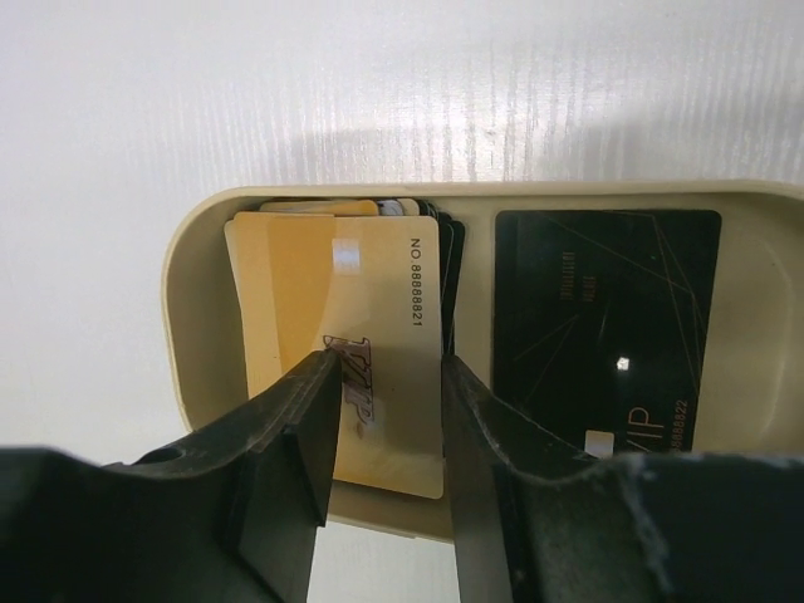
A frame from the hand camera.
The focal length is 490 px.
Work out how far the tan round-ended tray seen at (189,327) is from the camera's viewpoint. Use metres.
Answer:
0.158 m.
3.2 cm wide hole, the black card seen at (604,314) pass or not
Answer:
No.
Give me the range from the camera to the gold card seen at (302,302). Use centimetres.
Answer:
Its depth is about 15.1 cm.
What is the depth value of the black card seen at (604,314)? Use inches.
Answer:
Close to 5.8 in.
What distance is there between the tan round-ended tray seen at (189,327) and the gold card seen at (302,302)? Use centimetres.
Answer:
About 3.9 cm.
